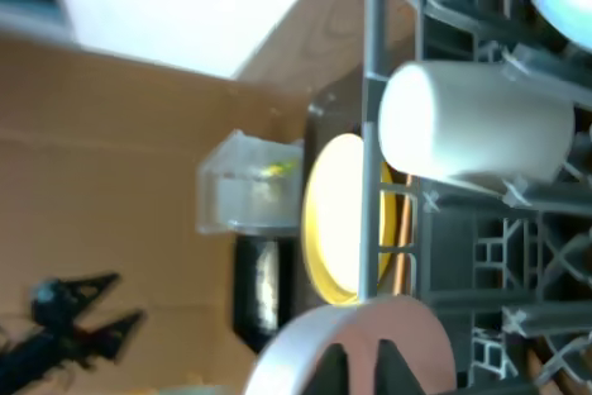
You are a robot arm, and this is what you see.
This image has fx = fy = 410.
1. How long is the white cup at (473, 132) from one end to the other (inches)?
about 4.3 inches
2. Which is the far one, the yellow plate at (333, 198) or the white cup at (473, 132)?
the yellow plate
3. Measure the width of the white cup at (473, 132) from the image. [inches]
about 2.5 inches
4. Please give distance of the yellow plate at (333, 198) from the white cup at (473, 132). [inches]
about 12.0 inches
